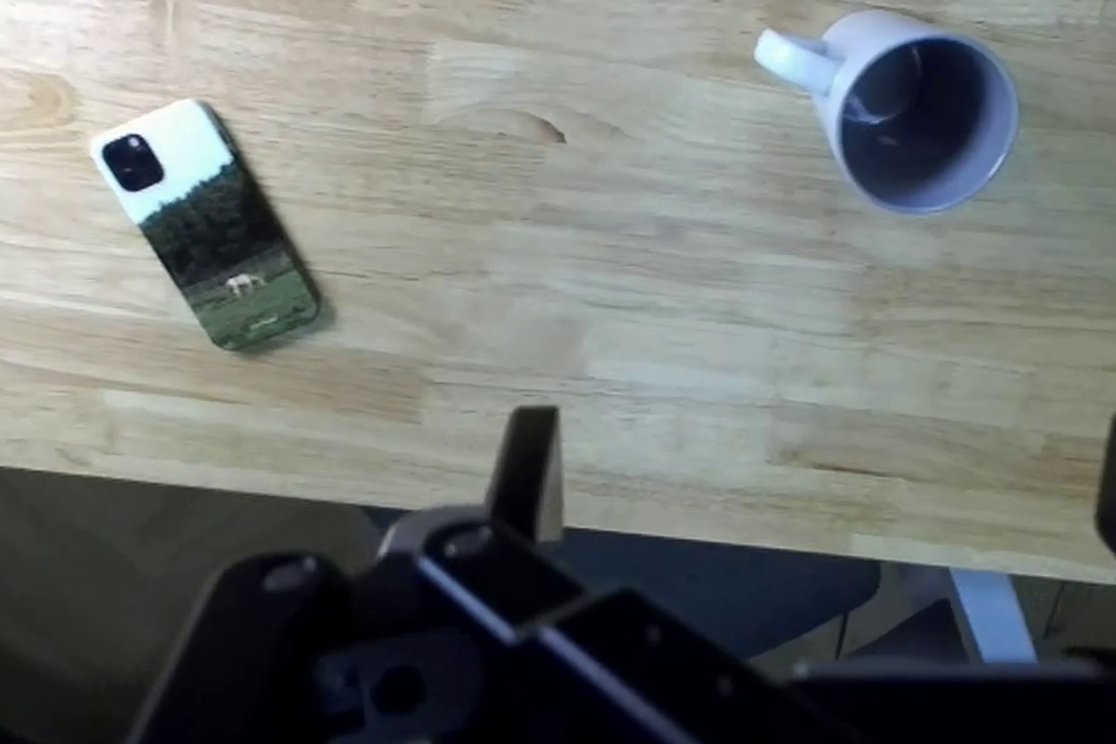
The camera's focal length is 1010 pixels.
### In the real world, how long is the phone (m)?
Approximately 0.153 m

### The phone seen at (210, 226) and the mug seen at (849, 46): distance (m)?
Approximately 0.384 m

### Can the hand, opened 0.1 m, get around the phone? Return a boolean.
True

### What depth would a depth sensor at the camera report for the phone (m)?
Approximately 0.604 m

